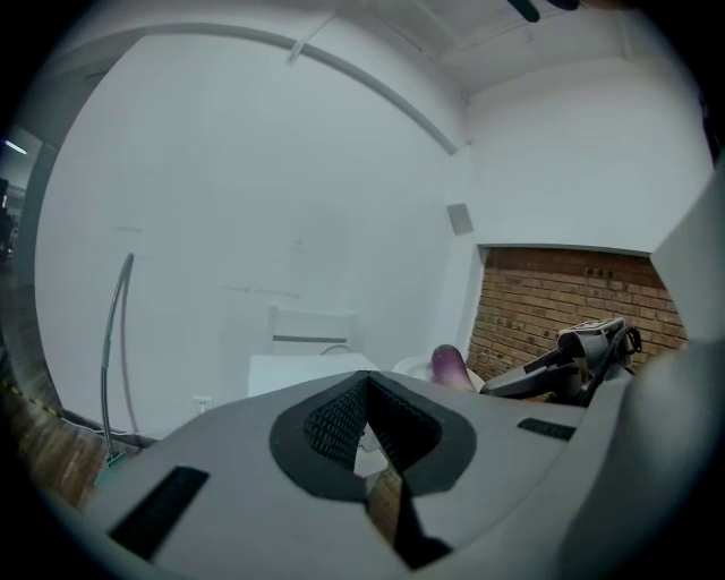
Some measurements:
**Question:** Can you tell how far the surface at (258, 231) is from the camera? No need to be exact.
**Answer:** 54 cm.

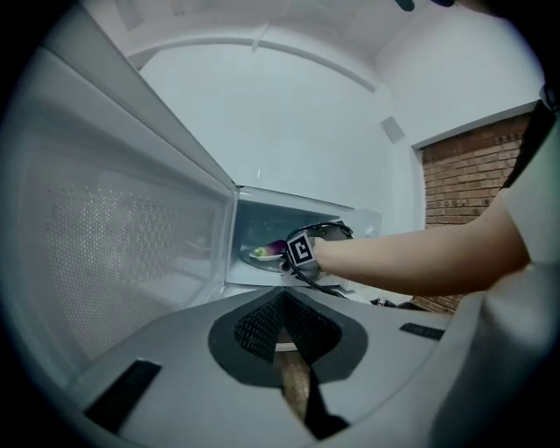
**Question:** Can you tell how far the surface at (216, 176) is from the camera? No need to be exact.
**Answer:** 18 cm.

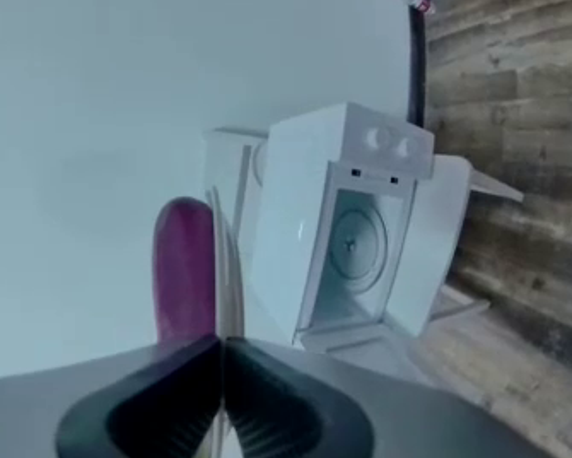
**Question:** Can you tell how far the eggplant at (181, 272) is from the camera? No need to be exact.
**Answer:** 13 cm.

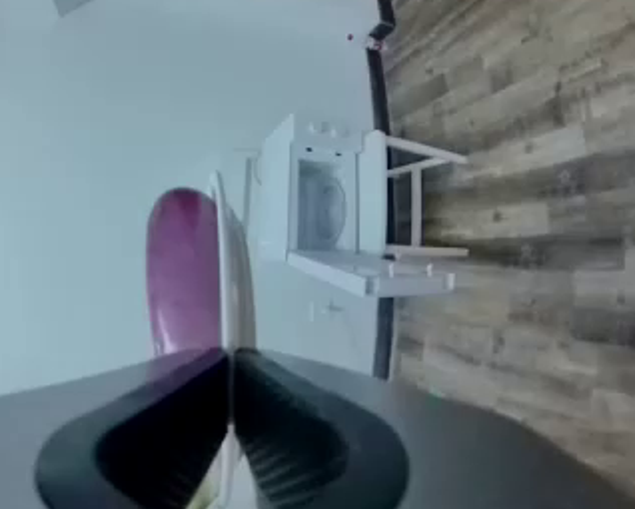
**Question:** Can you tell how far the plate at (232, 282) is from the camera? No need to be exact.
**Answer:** 13 cm.

